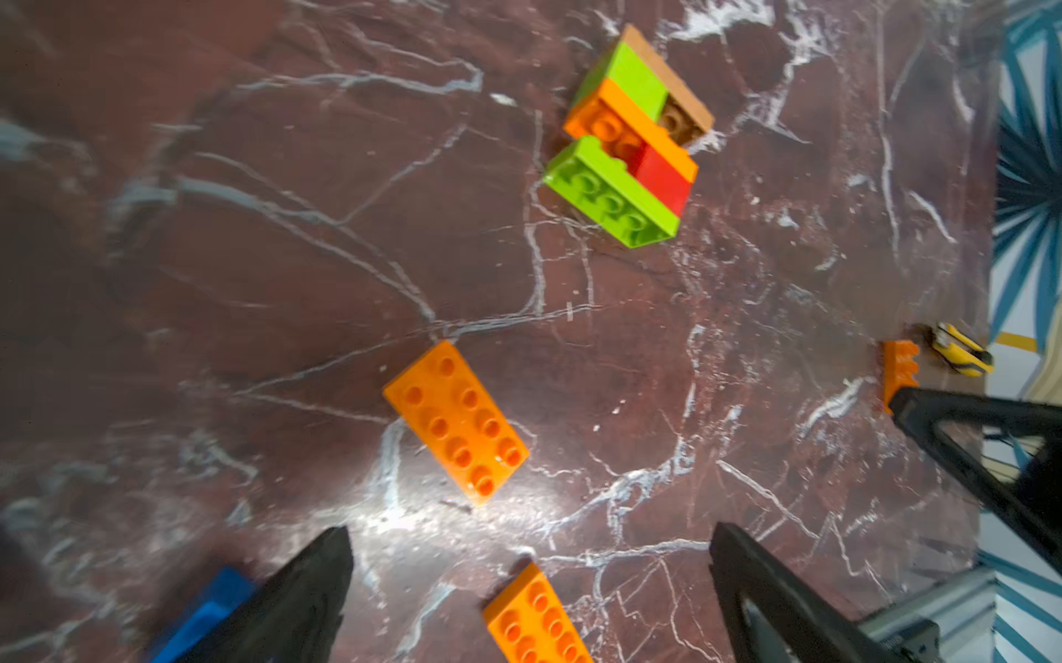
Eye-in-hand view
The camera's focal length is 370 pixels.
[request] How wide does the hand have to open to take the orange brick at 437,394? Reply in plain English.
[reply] The width across the orange brick at 437,394 works out to 0.031m.
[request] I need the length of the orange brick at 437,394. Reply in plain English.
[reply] Judging from the image, the orange brick at 437,394 is about 0.064m long.
